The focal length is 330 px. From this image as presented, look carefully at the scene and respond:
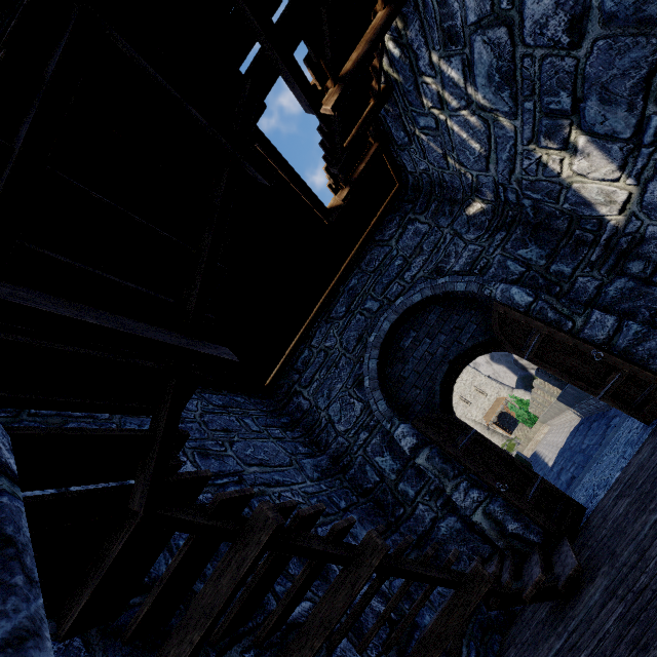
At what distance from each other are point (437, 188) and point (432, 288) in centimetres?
219

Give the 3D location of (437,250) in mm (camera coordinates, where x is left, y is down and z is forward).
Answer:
(-2271, -1610, 6824)

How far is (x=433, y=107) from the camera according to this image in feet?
16.3

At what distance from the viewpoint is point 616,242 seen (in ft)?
16.8

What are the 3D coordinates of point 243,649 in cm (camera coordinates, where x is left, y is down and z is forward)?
(67, 253, 259)

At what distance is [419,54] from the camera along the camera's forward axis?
4.28m

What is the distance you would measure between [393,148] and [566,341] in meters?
4.75

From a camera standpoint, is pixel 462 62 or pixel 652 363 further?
pixel 652 363

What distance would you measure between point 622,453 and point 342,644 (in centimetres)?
499

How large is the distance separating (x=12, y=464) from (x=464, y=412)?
224ft

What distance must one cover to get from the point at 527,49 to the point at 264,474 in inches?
241

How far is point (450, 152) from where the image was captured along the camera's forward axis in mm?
5676

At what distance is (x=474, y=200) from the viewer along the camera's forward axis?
6.45m

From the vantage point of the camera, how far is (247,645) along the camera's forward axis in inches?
104

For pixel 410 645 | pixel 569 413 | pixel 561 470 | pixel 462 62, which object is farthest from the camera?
pixel 569 413

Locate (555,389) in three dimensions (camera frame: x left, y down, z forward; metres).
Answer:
(-9.19, 2.47, 13.27)

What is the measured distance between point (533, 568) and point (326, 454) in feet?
12.2

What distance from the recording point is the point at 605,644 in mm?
2453

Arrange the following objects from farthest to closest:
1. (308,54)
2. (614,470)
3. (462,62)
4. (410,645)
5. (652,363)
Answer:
(614,470), (652,363), (462,62), (410,645), (308,54)

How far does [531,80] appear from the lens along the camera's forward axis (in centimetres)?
371

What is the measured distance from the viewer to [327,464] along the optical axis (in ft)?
21.1

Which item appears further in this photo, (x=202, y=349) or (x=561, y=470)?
(x=561, y=470)

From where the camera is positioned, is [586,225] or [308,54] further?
[586,225]
